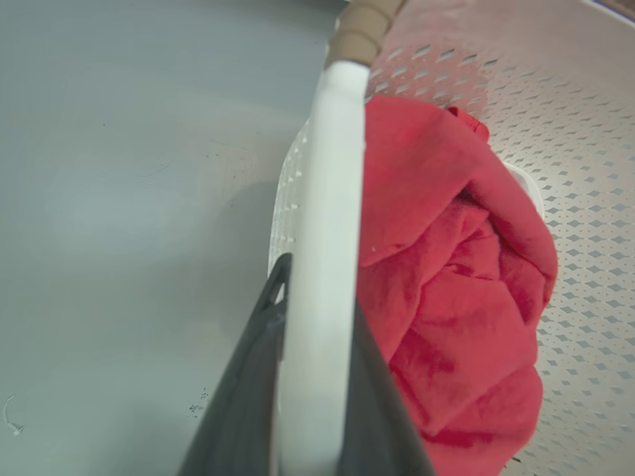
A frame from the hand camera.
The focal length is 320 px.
What's the depth to point (61, 426) in centimeters? A rough figure will do. Write numbers in words. Twenty centimetres.
Depth comparison between point (46, 238) and point (604, 305): which is farther? Point (604, 305).
need distance point (46, 238) to point (61, 426)
Measure in centimeters. A rough figure will do. Write numbers in words. Thirteen centimetres.
depth from camera for point (560, 140)
Measure in centimeters. A rough figure will do. Write numbers in words. Twenty-four centimetres.
